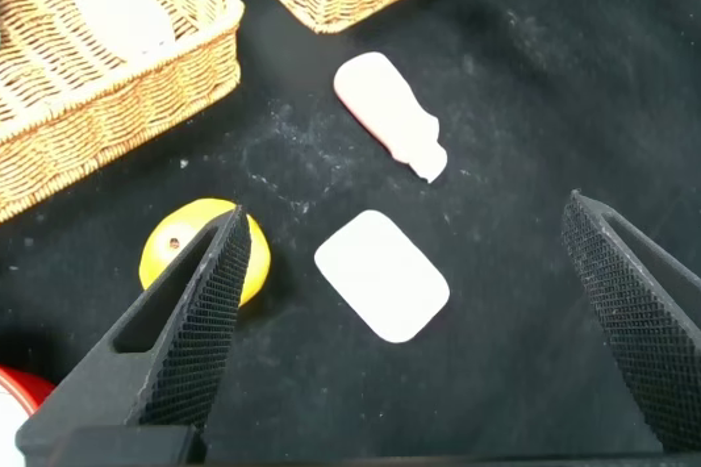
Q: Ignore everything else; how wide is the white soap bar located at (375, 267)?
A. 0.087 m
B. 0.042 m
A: A
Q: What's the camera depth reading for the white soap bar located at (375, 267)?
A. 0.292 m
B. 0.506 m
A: A
